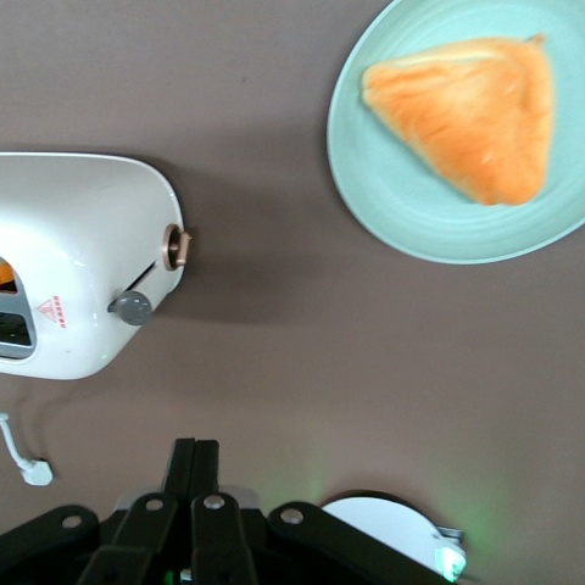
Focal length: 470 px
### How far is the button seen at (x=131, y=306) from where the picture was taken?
It's 0.301 m away.

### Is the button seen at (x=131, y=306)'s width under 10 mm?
no

